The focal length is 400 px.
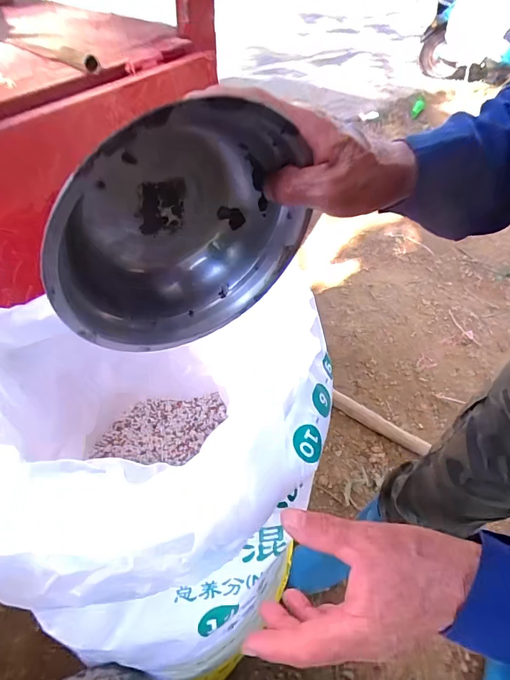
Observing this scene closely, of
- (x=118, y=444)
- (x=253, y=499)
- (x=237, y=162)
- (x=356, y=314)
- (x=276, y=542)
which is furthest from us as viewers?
(x=356, y=314)

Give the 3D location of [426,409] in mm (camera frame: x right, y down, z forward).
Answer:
(519, 211, 1205)

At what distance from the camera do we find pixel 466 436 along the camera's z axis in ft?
1.628

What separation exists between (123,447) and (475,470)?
0.556 meters

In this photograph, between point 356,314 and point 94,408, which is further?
point 356,314

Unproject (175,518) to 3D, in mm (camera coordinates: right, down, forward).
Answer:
(-61, 136, 305)

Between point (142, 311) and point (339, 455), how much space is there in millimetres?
880

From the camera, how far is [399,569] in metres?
0.235

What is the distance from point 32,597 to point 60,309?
0.651 feet

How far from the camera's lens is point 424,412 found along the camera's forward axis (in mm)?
1195

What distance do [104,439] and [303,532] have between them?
0.548 meters

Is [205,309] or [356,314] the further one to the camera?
[356,314]

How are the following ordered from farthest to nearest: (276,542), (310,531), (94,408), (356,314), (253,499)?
(356,314), (94,408), (276,542), (253,499), (310,531)

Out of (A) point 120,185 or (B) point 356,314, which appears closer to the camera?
(A) point 120,185

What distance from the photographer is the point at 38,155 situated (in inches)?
24.06

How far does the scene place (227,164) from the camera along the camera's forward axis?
28.9cm

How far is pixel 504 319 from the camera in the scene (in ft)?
4.986

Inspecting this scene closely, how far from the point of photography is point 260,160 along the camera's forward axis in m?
0.280

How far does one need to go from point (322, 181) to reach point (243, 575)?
1.230 ft

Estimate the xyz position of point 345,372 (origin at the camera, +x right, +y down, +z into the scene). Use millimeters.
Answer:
(286, 103, 1252)

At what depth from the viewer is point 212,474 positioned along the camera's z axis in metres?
0.334

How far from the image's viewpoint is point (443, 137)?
274 millimetres

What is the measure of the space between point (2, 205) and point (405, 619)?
2.223 ft
